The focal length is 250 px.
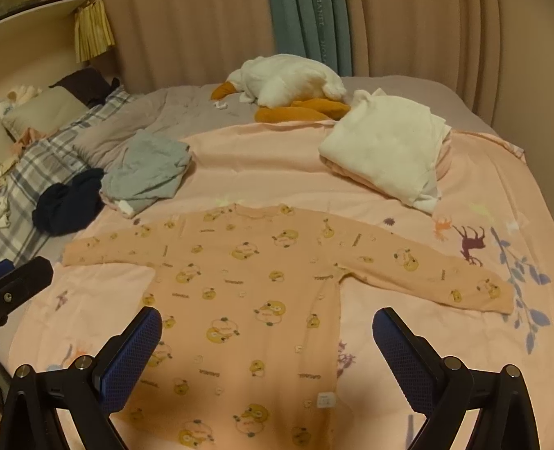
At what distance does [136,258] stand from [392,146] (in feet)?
1.969

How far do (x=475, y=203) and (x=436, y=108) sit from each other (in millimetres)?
516

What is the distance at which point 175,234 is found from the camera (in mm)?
520

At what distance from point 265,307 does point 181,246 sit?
23.1 cm

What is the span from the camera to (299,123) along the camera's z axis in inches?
24.83

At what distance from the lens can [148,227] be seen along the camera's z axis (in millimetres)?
551

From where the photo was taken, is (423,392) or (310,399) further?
(310,399)

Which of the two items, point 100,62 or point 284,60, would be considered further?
point 100,62

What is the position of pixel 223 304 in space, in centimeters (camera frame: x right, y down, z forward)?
(-8.5, 12.7, 38.3)

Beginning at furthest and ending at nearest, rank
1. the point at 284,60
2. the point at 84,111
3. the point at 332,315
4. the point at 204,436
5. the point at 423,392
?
the point at 84,111
the point at 284,60
the point at 332,315
the point at 204,436
the point at 423,392

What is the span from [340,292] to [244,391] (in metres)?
0.208

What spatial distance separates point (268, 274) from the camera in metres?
0.417

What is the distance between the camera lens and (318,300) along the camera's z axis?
36.8 cm

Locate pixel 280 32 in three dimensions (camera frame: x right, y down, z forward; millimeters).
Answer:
(24, -977, 1008)

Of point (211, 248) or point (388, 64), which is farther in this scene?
point (388, 64)

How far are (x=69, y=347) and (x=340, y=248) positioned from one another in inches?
22.22

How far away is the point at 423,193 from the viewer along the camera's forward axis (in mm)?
462

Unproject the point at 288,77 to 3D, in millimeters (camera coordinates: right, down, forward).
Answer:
(40, -468, 699)

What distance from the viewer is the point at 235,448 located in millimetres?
218

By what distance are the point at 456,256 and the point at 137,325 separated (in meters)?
0.496

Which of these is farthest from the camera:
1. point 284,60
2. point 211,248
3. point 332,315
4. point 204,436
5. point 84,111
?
point 84,111

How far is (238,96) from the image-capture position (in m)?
1.001

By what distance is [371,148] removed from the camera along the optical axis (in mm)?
499
